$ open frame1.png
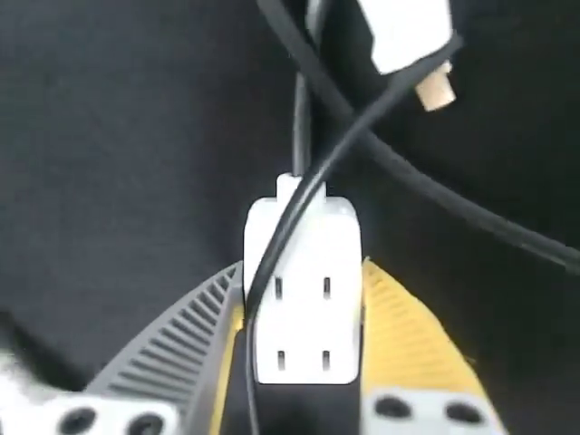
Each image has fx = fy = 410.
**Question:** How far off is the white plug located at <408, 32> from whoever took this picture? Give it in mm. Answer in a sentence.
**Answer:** In camera coordinates, the white plug located at <408, 32> has a depth of 81 mm.

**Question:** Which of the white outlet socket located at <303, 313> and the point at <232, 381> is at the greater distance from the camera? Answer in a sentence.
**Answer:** Of the pair the white outlet socket located at <303, 313> and the point at <232, 381>, the one farther out is the point at <232, 381>.

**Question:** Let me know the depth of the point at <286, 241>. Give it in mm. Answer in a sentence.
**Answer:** Measured from the camera, the point at <286, 241> is 95 mm away.

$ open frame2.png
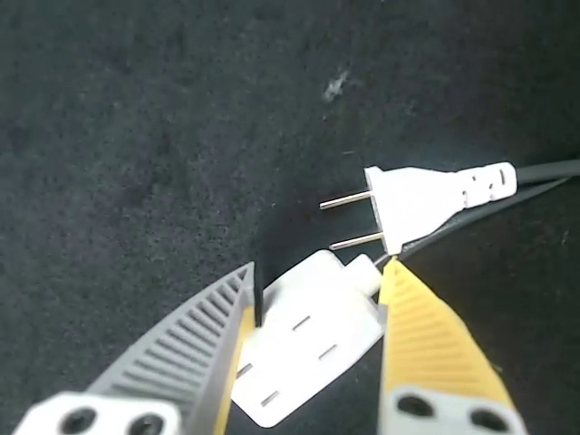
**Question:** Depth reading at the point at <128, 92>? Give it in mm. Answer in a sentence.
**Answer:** The image puts the point at <128, 92> at a depth of 119 mm.

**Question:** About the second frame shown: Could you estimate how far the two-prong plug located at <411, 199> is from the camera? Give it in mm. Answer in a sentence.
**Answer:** Measured from the camera, the two-prong plug located at <411, 199> is 113 mm away.

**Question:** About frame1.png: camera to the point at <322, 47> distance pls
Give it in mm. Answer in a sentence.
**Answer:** The camera is separated from the point at <322, 47> by 100 mm.

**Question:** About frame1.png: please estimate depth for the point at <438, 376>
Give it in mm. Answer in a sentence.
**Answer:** Measured from the camera, the point at <438, 376> is 80 mm away.

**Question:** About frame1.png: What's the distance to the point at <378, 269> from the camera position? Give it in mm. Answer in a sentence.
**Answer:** The distance between the lens and the point at <378, 269> is 119 mm.

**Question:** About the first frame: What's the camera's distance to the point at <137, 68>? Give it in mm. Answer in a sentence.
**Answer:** From the lens, the point at <137, 68> is about 103 mm away.

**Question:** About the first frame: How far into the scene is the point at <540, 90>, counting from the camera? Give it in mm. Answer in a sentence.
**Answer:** Judging by eye, the point at <540, 90> is 104 mm from the camera.

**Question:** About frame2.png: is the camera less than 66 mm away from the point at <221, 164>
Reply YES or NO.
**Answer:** NO

